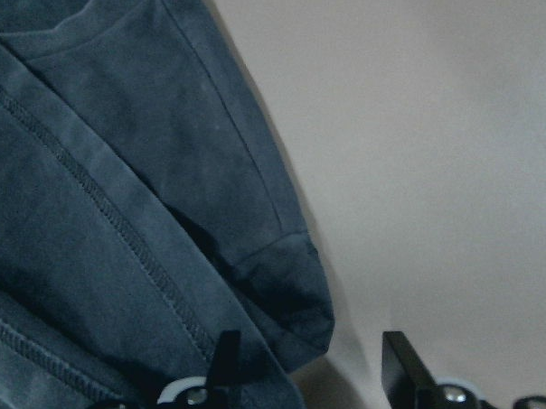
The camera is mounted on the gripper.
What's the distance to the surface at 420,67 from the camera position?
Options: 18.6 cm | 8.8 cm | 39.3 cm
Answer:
18.6 cm
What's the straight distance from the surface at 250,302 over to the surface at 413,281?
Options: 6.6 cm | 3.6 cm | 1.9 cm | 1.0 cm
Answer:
6.6 cm
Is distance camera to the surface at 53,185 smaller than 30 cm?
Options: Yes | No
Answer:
Yes
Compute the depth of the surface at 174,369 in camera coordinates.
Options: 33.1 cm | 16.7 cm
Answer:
16.7 cm
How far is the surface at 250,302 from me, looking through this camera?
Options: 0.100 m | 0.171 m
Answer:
0.171 m
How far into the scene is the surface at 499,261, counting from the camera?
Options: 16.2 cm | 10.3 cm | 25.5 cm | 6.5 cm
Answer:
16.2 cm
